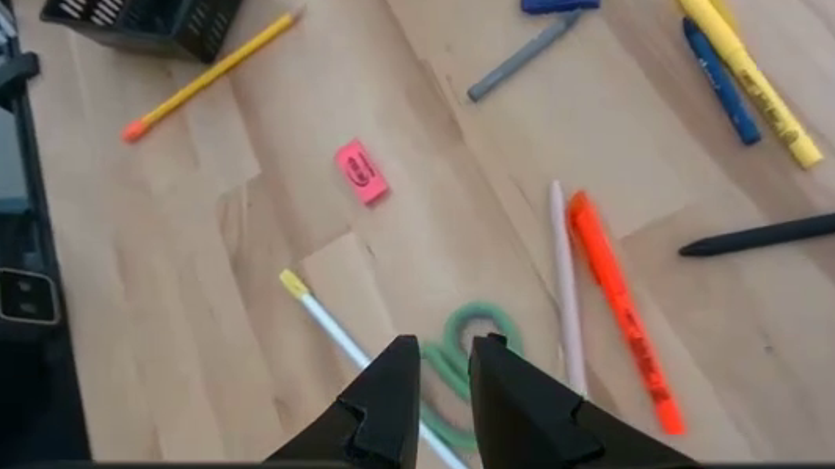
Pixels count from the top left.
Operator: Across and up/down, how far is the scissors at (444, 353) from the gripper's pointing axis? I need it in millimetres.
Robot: 15 millimeters to the right, 96 millimeters down
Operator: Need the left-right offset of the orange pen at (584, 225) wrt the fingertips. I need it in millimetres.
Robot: 93 millimeters to the right
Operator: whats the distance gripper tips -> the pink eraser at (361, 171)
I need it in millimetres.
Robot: Around 251 millimeters
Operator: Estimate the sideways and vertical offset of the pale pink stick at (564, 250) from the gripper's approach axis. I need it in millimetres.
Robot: 82 millimeters to the right, 36 millimeters down
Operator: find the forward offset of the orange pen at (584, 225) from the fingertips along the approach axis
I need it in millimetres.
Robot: Around 183 millimeters
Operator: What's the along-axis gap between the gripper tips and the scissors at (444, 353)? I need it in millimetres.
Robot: Around 169 millimeters
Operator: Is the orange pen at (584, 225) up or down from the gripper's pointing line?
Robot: Down
